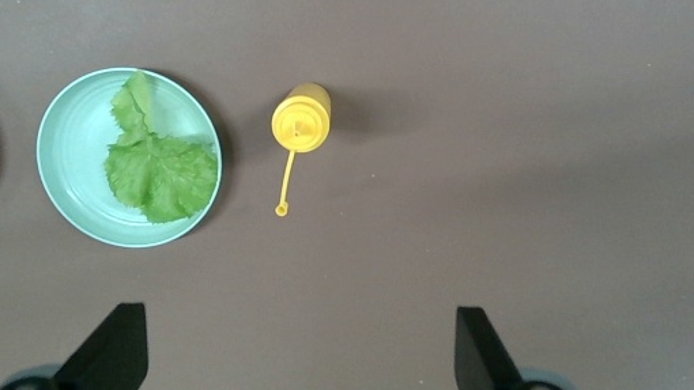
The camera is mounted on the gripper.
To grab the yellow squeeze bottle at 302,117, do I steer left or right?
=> Left for the yellow squeeze bottle at 302,117.
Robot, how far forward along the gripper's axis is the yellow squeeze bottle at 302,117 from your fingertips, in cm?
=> Approx. 27.0 centimeters.
